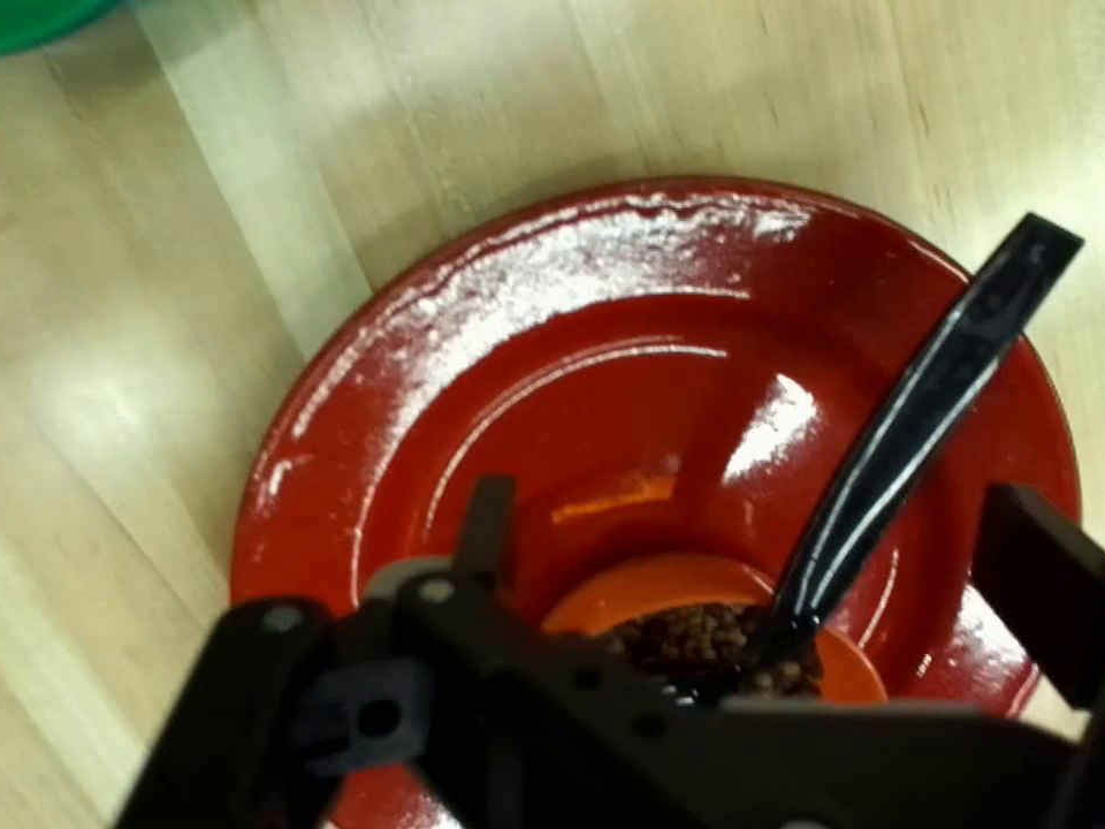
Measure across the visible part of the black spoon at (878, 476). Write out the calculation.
True size ≈ 14.5 cm
Endpoints: (716, 698), (1060, 228)
Size in the image = √((1060 - 716)² + (698 - 228)²) = 582 px
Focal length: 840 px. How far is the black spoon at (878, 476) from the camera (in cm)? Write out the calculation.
Distance from the camera = focal length × true size / size in the image = 840 × 14.5 / 582 = 20.9 cm
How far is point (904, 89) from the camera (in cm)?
23.8
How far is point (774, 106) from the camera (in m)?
0.236
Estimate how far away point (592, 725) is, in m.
0.082
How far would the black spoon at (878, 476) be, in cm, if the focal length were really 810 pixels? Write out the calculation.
Distance from the camera = focal length × true size / size in the image = 810 × 14.5 / 582 = 20.2 cm
